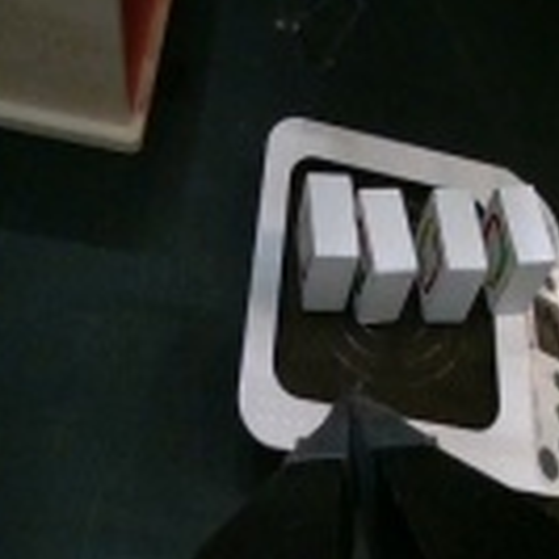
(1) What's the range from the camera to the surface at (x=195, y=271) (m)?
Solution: Estimated at 0.351 m.
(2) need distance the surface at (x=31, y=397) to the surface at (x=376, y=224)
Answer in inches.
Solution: Looks like 6.7 in.
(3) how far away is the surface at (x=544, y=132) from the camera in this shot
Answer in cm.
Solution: Somewhere near 42.2 cm.
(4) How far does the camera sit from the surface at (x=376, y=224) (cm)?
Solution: Somewhere near 29.3 cm.
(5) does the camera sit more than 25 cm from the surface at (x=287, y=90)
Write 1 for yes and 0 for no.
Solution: 1
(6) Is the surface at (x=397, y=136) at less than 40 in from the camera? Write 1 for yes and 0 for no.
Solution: 1
